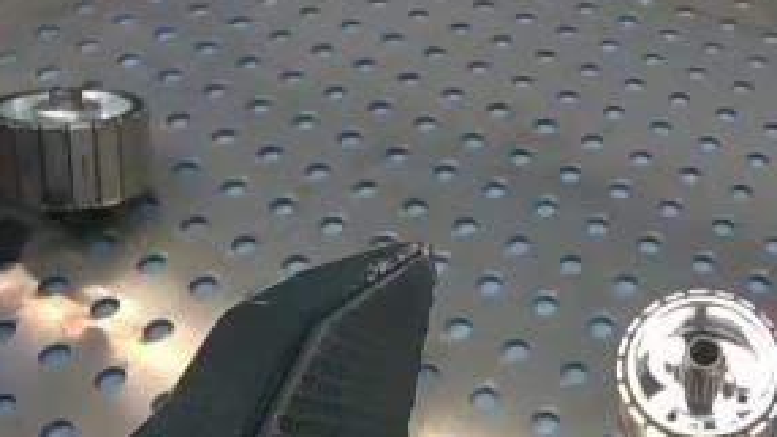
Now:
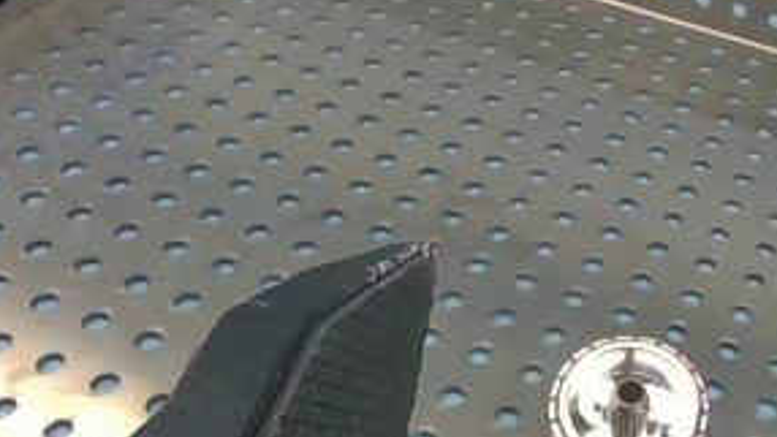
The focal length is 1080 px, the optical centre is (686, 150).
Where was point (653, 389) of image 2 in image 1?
[730, 348]
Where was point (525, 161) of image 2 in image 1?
[601, 96]
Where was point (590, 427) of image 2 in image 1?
[662, 388]
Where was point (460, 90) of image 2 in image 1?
[534, 21]
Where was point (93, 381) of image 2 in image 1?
[146, 327]
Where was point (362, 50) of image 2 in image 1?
out of view
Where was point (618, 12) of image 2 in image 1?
out of view
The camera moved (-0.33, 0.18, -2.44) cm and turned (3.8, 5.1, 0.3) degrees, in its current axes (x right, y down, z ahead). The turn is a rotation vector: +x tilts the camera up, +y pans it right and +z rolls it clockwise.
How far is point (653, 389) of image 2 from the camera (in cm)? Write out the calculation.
Same point in image 1: (730, 348)
Lens distortion: small
Without the rotation = (730, 348) rotated by (-3.8, -5.1, -0.3) degrees = (635, 423)
Shift in y = 423 - 389 = 34 px
Pixels from centre = 423 - 150 = 273 px
Depth = (focal length * move down - pixels from centre * move ahead) / shift = (1080 * 0.18 - 273 * (-2.44)) / 34 = (194.4 - (-666.12)) / 34 = 860.52 / 34 = 25.3 cm
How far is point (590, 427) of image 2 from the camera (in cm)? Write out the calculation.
Same point in image 1: (662, 388)
Lens distortion: small
Without the rotation = (662, 388) rotated by (-3.8, -5.1, -0.3) degrees = (566, 466)
Shift in y = 466 - 427 = 39 px
Pixels from centre = 466 - 150 = 316 px
Depth = (focal length * move down - pixels from centre * move ahead) / shift = (1080 * 0.18 - 316 * (-2.44)) / 39 = (194.4 - (-771.04)) / 39 = 965.44 / 39 = 24.8 cm
